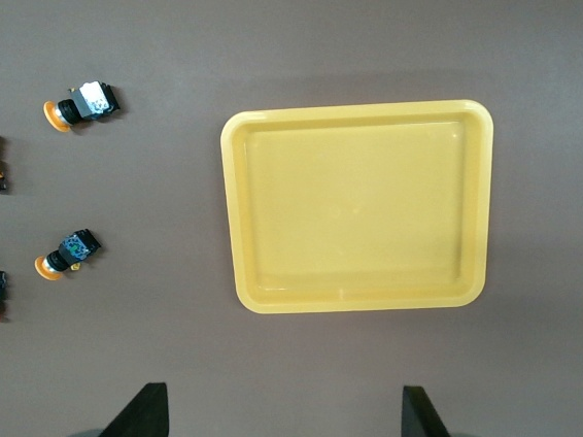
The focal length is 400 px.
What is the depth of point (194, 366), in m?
0.604
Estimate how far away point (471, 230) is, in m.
0.520
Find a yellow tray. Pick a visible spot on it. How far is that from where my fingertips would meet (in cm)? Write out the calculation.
Where the fingertips would meet: at (289, 394), depth ≈ 16.4 cm
Yellow tray: at (357, 203), depth ≈ 53.3 cm
Ahead = object depth - fingertip depth = 53.3 - 16.4 = 36.9 cm
Right of the fingertips ≈ 6.7 cm
Down from the fingertips ≈ -12.0 cm
Straight-line distance = √(ahead² + right² + down²) = √(36.9² + 6.7² + (-12.0)²) = 39.4 cm
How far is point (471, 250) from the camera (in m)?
0.524
